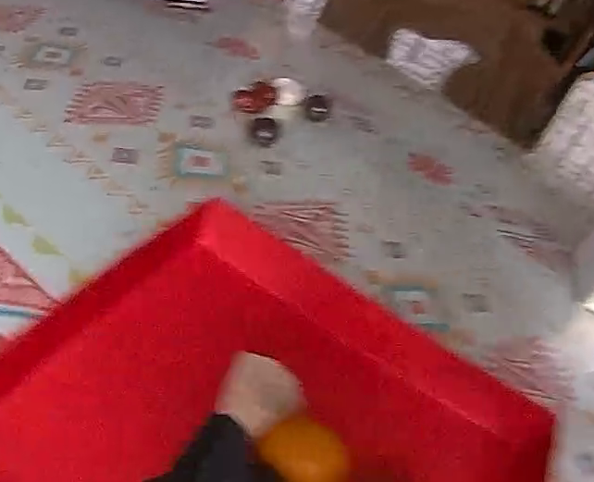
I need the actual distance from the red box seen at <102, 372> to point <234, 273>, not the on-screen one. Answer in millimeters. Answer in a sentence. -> Going straight from the red box seen at <102, 372> to point <234, 273> covers 104 millimeters.
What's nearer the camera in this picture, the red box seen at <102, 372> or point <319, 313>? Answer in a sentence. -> Of the red box seen at <102, 372> and point <319, 313>, the shallower in depth is the red box seen at <102, 372>.
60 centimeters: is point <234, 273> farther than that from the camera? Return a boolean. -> false
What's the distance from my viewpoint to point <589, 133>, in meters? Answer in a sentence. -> The distance between the lens and point <589, 133> is 0.85 meters.
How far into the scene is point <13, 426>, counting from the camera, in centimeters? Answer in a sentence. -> In this image, the depth of point <13, 426> is roughly 21 centimeters.
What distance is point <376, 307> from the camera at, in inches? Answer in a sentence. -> Point <376, 307> sits 12 inches from the camera.
